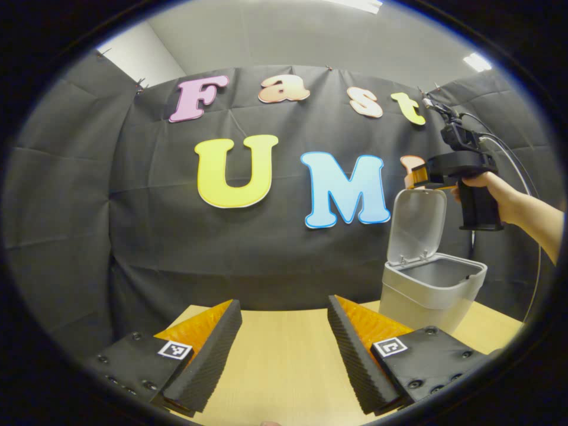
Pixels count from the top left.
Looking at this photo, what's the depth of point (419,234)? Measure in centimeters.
42.7
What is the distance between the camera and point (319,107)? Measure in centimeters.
74.5
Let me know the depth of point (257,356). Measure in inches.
15.4
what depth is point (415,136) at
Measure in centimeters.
76.5
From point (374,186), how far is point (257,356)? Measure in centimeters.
82.2
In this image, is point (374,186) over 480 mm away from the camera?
Yep
